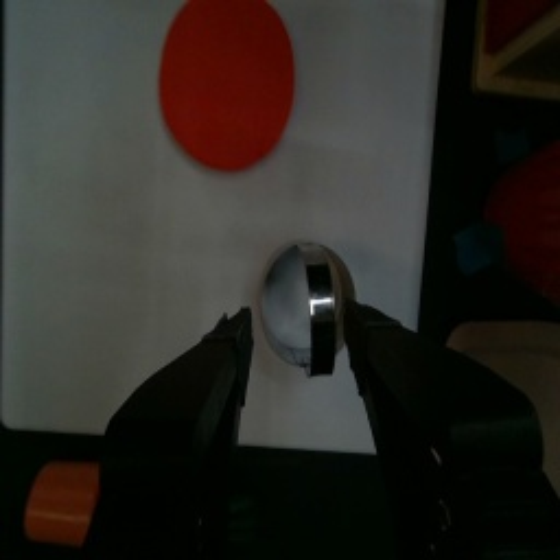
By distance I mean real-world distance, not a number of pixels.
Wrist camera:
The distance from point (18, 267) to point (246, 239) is 0.16 m.
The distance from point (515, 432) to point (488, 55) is 0.24 m.
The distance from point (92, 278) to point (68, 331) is 0.03 m.
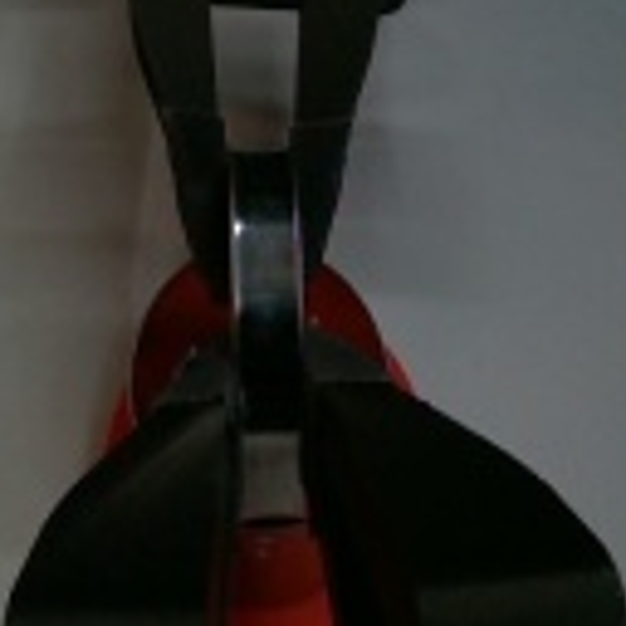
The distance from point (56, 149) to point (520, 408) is 0.17 m.
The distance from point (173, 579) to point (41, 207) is 0.20 m.
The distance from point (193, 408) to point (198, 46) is 0.08 m.
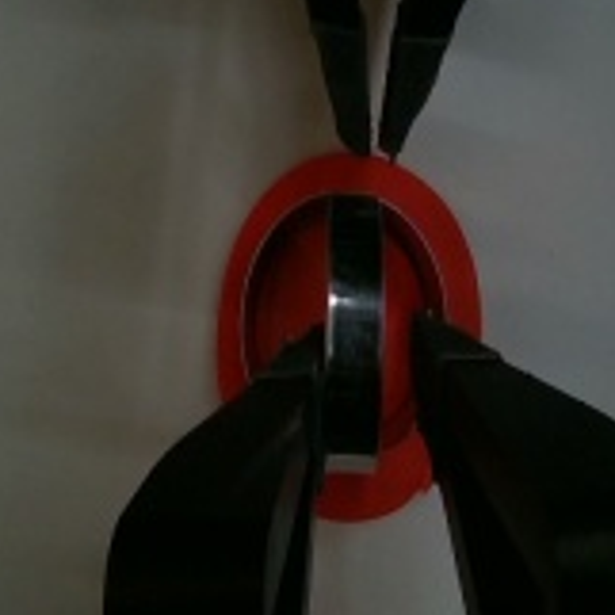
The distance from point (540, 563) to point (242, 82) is 0.18 m.
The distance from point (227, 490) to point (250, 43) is 0.17 m.
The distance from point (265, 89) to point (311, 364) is 0.12 m.
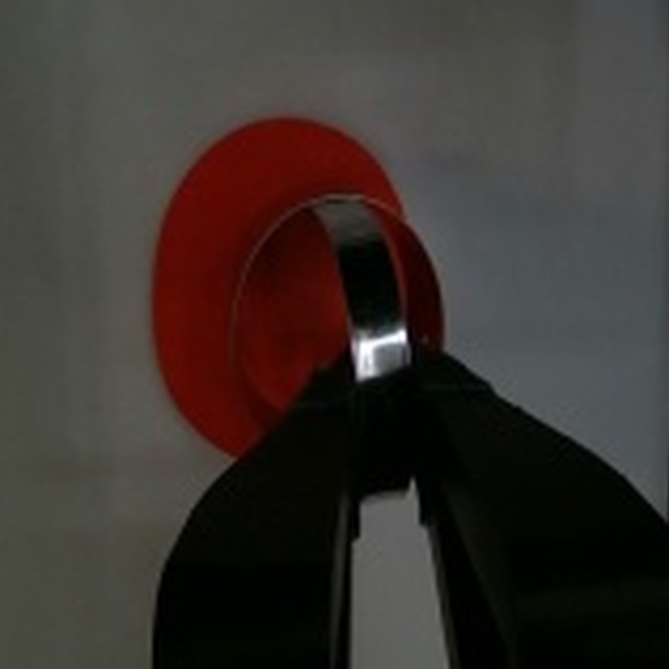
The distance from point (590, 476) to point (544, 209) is 0.18 m.
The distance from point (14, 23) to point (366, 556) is 0.19 m.
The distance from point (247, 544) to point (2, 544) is 0.21 m.
